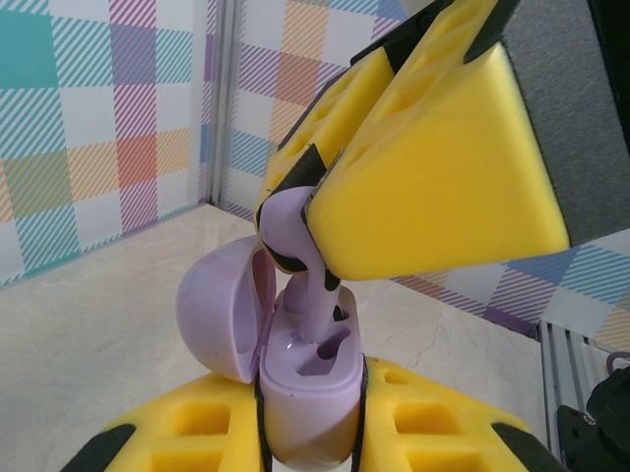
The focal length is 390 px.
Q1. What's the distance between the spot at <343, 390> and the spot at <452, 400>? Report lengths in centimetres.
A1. Roughly 1.9 centimetres.

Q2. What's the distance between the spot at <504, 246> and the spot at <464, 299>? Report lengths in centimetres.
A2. Roughly 75.6 centimetres.

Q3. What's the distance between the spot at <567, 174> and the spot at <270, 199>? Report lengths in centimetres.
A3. Roughly 5.0 centimetres.

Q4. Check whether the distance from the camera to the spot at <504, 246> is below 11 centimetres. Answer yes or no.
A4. Yes.

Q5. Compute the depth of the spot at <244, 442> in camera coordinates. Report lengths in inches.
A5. Roughly 2.2 inches.

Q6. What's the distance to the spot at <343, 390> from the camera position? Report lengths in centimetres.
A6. Roughly 6.6 centimetres.

